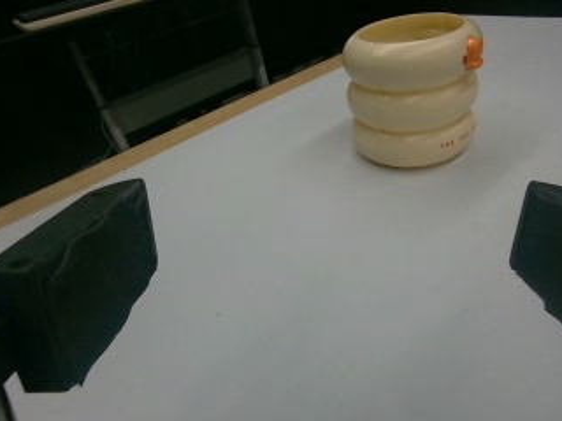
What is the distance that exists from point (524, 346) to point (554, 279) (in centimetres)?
12.8

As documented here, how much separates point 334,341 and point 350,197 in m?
0.129

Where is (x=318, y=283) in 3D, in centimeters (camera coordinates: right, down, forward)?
(2.4, 4.6, 23.7)

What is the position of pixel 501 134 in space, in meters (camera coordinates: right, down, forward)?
(0.195, -0.068, 0.323)

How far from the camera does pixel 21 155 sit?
70.17 inches

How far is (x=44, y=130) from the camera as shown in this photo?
173.3cm

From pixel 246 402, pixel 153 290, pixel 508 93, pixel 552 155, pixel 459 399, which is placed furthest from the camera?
pixel 508 93

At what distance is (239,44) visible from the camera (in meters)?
1.900

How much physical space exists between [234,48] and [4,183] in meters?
1.220

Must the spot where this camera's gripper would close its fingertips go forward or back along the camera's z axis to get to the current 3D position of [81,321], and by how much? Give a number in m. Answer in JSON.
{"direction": "back", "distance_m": 0.041}

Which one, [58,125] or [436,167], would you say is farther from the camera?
[58,125]

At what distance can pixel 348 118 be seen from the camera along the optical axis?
1.348ft

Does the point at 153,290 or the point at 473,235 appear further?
the point at 153,290

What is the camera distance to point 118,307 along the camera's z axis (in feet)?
0.257

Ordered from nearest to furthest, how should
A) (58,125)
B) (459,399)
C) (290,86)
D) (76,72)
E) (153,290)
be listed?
1. (459,399)
2. (153,290)
3. (290,86)
4. (76,72)
5. (58,125)

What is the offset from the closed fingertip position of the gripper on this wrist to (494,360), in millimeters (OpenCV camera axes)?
(85, 70, 64)

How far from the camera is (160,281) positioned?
10.59 inches

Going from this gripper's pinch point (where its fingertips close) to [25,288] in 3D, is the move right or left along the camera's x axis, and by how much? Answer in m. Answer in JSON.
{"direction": "left", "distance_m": 0.057}

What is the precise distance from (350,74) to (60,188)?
354 mm

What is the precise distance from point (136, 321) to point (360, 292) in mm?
141

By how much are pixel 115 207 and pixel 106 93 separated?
1809 millimetres

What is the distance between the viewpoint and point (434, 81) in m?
0.261

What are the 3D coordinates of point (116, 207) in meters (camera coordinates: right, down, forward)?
(-0.033, -0.001, 0.079)

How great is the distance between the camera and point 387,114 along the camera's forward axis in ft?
0.930

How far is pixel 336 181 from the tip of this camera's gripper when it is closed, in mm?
213

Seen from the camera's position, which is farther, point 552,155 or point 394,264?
point 552,155

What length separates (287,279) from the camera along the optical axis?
246mm
